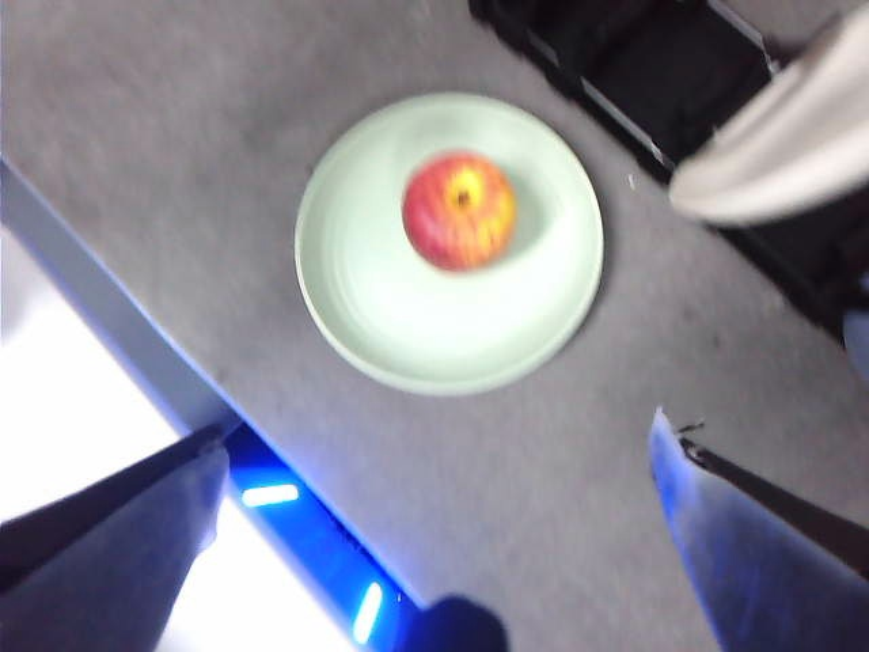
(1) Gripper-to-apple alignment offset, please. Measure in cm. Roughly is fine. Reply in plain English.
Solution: Shift it 1 centimeter to the right and 1 centimeter up.
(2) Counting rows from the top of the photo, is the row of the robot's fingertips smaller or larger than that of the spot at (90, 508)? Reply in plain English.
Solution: The row number is smaller for the robot's fingertips.
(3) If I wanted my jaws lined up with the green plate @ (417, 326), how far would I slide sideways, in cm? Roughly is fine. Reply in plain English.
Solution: 2 centimeters to the left to line up with the green plate.
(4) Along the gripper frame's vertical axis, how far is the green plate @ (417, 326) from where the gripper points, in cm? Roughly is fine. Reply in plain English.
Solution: The up/down offset of the green plate @ (417, 326) from the tool axis, in the gripper's frame, is 8 centimeters down.
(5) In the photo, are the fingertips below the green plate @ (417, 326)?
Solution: Yes.
